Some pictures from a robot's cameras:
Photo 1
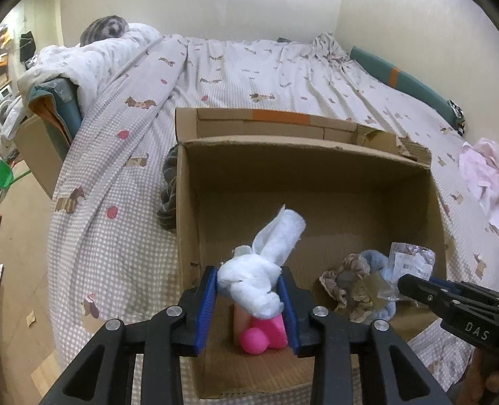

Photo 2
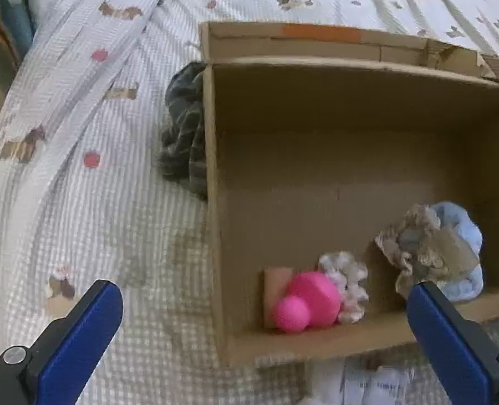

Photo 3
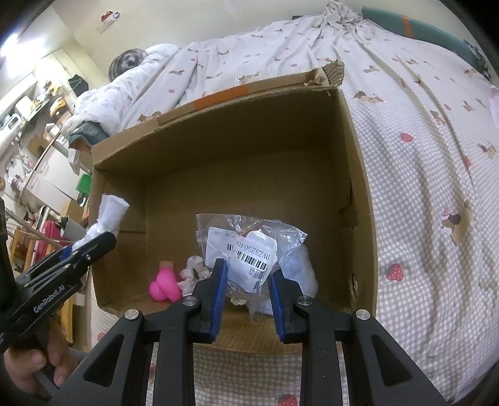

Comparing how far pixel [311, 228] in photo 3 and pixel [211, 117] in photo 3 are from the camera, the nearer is pixel [211, 117] in photo 3.
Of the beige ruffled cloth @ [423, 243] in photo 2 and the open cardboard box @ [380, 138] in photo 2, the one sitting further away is the open cardboard box.
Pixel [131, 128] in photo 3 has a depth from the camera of 25.5 centimeters.
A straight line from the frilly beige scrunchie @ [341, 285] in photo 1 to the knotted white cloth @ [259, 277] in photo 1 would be 15.8 centimeters long.
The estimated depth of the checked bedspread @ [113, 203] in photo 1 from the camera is 27.4 centimeters.
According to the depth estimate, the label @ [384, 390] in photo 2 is 22.0 centimeters from the camera.
